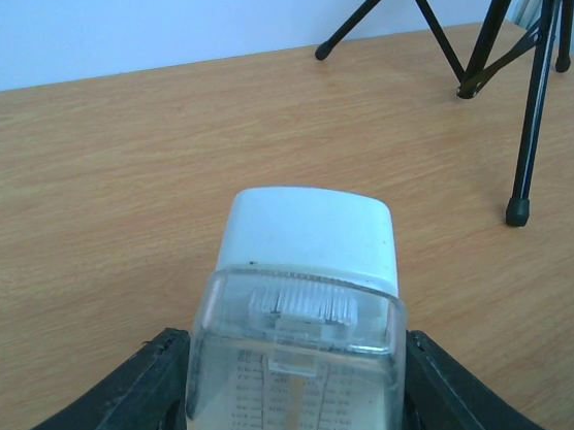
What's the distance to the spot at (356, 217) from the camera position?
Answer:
Approximately 9.4 cm.
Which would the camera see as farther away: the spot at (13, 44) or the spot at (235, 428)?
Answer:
The spot at (13, 44).
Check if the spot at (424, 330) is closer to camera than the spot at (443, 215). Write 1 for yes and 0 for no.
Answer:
1
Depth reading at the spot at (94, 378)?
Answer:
Approximately 25.8 cm.
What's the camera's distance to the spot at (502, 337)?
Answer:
Approximately 28.7 cm.
